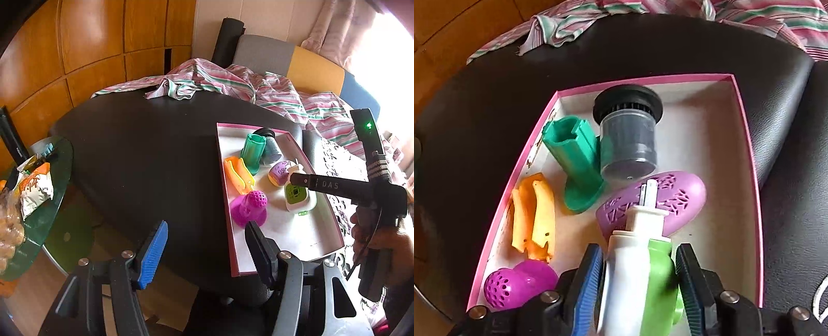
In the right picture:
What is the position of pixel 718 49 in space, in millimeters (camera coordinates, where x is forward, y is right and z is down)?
(295, 132, -169)

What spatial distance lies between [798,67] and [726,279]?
284 mm

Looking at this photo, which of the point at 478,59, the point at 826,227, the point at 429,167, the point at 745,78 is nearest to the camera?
the point at 826,227

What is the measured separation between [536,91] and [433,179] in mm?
226

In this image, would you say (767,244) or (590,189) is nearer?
(767,244)

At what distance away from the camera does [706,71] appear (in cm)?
27.0

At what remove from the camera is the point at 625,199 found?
155 mm

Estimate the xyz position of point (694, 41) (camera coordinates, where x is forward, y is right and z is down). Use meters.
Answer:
(0.320, 0.106, -0.190)

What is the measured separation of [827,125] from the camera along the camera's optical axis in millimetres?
178

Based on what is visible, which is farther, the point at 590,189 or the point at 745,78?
the point at 745,78

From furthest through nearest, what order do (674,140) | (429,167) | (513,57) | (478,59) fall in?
(478,59) > (513,57) > (429,167) > (674,140)

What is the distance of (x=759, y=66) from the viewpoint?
25.5 centimetres

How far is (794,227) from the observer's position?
140 millimetres

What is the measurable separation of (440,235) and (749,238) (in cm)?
32.9

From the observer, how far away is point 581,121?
0.167 metres

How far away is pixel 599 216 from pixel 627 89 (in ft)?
0.323

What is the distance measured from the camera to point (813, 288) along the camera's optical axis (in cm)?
11.0

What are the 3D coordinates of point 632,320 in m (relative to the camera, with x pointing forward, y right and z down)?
(0.088, 0.004, 0.063)

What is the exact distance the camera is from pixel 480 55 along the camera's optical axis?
64.3 cm

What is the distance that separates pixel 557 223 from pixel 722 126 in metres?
0.164

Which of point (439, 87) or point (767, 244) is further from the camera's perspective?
point (439, 87)

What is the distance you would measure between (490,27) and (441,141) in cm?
61.8

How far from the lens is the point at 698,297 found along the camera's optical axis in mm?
76
